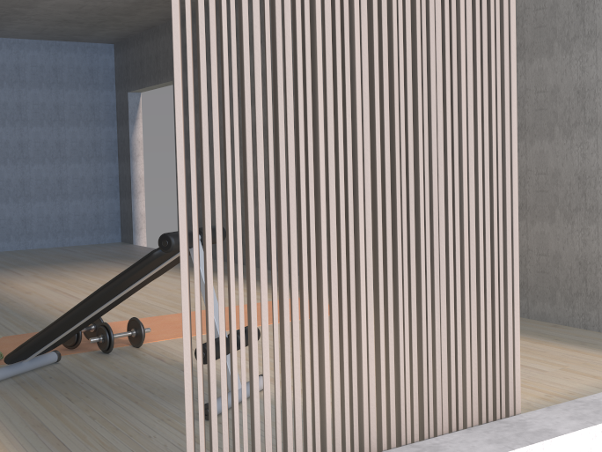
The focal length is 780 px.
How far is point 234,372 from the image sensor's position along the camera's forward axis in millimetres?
1833

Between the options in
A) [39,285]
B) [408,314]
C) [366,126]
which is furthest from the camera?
[39,285]

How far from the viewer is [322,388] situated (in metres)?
2.01

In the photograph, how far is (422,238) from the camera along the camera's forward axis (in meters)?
2.14

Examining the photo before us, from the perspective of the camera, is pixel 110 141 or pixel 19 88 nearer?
pixel 19 88

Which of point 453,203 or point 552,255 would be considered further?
point 552,255

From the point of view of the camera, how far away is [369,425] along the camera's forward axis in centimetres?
209

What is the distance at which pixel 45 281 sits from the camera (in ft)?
23.4

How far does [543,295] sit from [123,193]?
7.02 meters

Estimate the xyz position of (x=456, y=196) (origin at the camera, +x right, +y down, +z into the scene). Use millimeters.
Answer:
(431, -82, 2209)

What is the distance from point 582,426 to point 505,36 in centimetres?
112

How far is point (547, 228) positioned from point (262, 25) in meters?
3.70

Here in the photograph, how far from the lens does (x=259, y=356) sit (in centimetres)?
418

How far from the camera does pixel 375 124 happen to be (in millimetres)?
2038

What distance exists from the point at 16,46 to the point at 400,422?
9.19 meters

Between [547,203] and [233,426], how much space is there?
11.4 feet

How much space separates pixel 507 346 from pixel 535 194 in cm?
276

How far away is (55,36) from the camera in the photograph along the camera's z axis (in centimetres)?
987

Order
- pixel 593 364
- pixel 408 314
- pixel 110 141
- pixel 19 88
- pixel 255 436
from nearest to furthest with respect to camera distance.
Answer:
pixel 255 436, pixel 408 314, pixel 593 364, pixel 19 88, pixel 110 141

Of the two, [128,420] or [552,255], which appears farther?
[552,255]

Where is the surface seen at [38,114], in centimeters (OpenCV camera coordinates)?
(-349, -148, 1012)

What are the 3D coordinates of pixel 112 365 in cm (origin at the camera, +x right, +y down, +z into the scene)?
(-98, 72, 403)

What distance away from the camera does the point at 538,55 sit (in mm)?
4846
